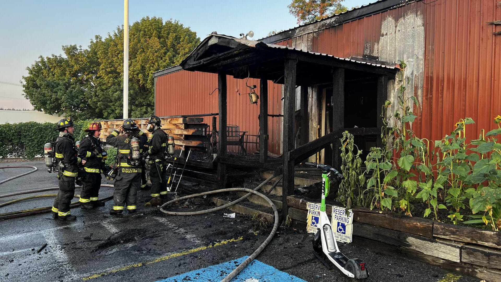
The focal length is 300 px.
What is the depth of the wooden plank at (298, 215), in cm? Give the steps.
Edges: (288, 212), (306, 216)
Physical size ~ 32.6 cm
Size in the image = sqrt((306 - 288)**2 + (216 - 212)**2) = 18 px
Distance from the camera = focal length * physical size / size in the image = 300 * 32.6 / 18 = 543.3 cm
